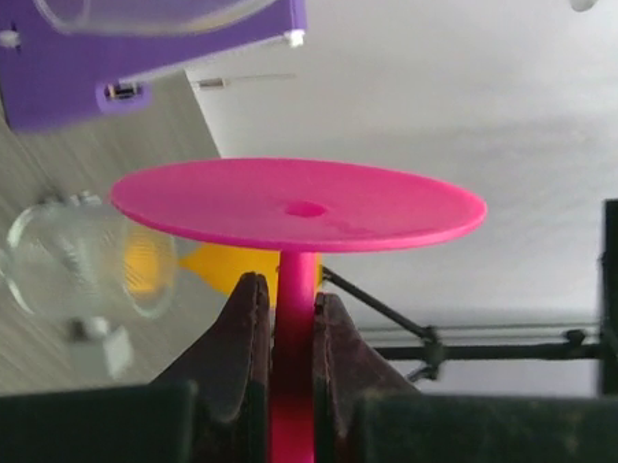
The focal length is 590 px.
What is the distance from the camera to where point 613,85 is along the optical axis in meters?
0.687

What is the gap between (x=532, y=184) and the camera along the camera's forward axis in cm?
81.9

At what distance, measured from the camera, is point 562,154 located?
77.2cm

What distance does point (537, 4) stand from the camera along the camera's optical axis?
61.7 centimetres

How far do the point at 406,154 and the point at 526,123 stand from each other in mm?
156

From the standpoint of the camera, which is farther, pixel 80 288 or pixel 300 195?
pixel 80 288

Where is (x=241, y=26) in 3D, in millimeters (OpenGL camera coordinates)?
(-42, 128, -368)

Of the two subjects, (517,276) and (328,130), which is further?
(517,276)

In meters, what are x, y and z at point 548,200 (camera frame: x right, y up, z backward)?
(0.343, 0.044, -0.841)

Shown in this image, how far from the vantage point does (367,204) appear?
123 millimetres

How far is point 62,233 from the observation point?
0.319 metres

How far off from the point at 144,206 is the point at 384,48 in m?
0.606

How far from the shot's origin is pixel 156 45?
37.6cm

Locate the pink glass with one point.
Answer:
[299, 203]

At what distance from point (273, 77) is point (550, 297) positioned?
2.062 ft

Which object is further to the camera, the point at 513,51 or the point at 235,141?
the point at 235,141

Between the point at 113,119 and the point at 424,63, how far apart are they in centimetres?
35.9

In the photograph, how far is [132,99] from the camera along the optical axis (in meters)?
0.428
